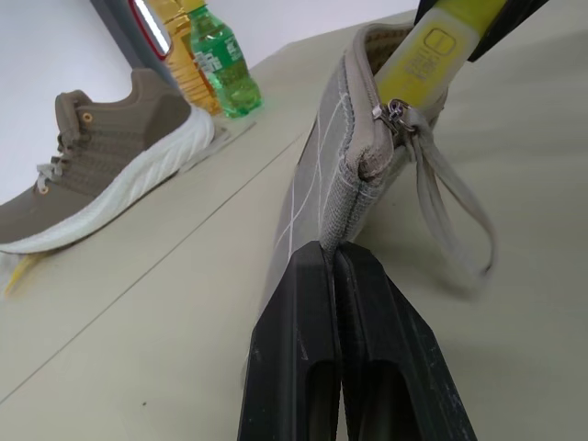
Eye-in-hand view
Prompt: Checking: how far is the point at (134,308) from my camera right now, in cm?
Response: 23.8 cm.

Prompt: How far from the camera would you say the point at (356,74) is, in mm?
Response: Depth: 105 mm.

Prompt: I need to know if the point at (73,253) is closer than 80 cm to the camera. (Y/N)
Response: Y

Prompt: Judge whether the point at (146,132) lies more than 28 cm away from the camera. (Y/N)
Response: Y

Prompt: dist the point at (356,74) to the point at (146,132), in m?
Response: Around 0.329 m.

